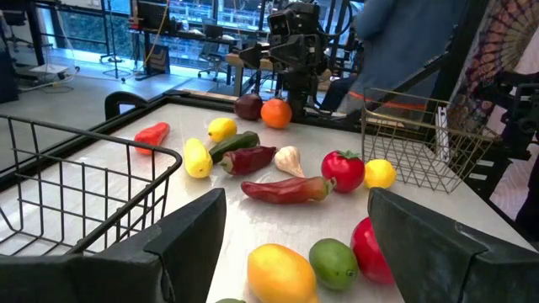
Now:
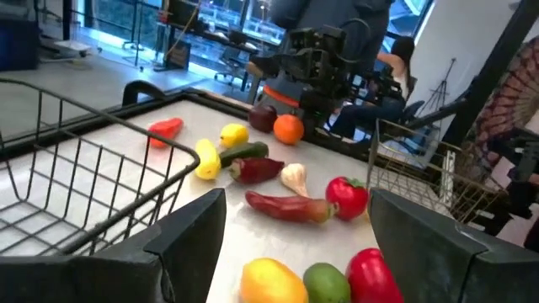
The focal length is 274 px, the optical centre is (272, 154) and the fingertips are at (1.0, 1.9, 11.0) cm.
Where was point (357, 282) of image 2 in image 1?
[362, 251]
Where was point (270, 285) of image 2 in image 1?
[276, 270]
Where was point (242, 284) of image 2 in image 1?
[248, 272]
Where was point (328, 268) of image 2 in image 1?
[333, 243]
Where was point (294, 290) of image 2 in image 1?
[300, 272]
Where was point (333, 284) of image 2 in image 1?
[338, 257]
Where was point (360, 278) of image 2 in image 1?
[365, 246]
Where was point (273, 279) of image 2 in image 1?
[278, 264]
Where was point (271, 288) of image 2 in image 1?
[277, 272]
